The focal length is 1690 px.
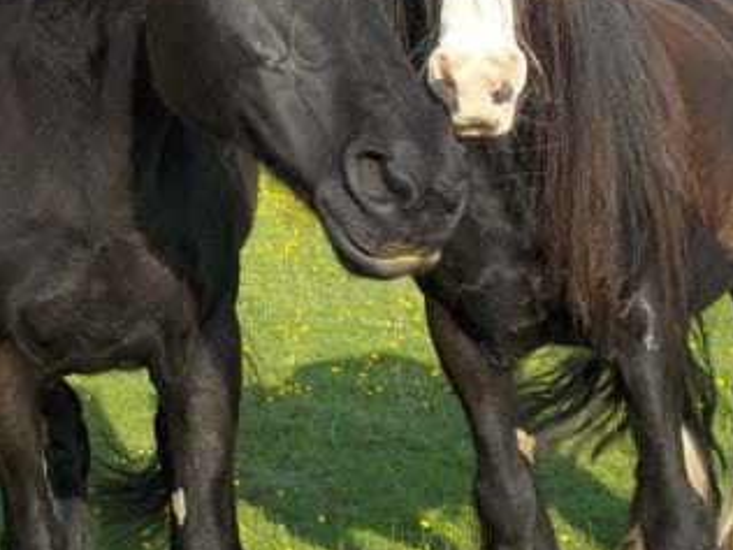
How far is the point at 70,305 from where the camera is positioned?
4.06 metres

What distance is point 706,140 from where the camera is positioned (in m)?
5.17

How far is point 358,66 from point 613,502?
3883 millimetres

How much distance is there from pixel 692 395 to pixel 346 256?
7.45 feet

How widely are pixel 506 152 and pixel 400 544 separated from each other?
226 centimetres

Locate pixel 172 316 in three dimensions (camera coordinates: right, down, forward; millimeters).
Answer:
(-473, 103, 4121)

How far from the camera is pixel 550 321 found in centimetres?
473

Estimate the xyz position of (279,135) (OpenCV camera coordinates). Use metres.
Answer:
(-0.17, -0.28, 3.34)

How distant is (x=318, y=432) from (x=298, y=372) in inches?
43.8

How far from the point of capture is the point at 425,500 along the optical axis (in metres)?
6.86

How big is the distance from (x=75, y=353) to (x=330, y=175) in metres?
1.16

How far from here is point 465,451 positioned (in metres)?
7.51

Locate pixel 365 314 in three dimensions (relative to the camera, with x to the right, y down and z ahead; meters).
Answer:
(-0.01, 0.23, 10.07)

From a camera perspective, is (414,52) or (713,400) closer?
(414,52)

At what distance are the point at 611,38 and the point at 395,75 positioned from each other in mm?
1349

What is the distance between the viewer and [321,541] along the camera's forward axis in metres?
6.28

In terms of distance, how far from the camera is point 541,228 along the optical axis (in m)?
4.54

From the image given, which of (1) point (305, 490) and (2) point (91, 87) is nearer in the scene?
(2) point (91, 87)

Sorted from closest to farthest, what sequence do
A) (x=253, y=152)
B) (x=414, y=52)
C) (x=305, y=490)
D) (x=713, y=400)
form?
(x=253, y=152) → (x=414, y=52) → (x=713, y=400) → (x=305, y=490)

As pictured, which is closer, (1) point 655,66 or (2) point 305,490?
(1) point 655,66

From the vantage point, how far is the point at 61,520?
4.91 meters

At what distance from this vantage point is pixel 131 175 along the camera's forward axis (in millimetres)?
3980

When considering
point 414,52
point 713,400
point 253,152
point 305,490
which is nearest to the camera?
point 253,152
